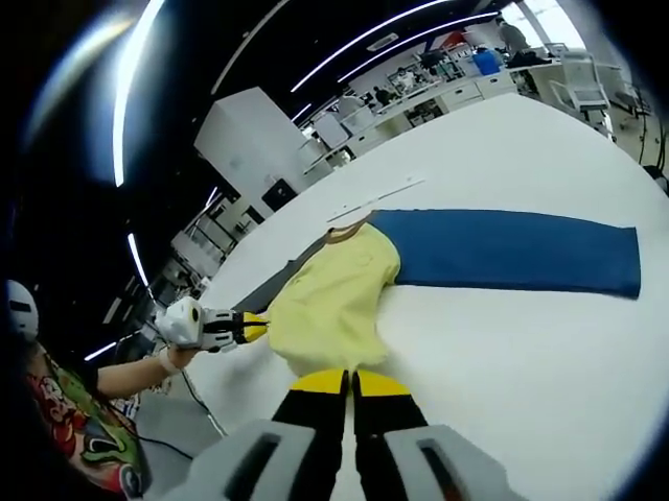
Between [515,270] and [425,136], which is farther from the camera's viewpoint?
[425,136]

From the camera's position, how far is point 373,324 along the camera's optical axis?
25.1cm

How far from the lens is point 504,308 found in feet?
0.523

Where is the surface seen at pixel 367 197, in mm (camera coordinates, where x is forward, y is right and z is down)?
(549, 51, -176)

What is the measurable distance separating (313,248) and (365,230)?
165mm

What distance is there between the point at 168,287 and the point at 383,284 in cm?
623.0

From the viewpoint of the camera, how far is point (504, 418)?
9.9cm

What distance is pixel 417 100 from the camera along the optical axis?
1837mm

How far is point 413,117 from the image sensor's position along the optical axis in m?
3.720

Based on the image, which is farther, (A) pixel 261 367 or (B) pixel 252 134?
(B) pixel 252 134

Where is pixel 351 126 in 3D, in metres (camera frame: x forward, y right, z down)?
(2.080, 0.044, -1.534)

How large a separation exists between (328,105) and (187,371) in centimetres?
618.0

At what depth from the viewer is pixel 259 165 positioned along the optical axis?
8.569 feet

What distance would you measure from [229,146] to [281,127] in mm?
834

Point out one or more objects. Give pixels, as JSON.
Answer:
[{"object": "glossy white round table", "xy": [544, 344]}]

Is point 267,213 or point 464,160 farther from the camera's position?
point 267,213

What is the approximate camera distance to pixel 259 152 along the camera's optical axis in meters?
2.483

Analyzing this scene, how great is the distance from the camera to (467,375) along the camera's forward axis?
14.4 cm
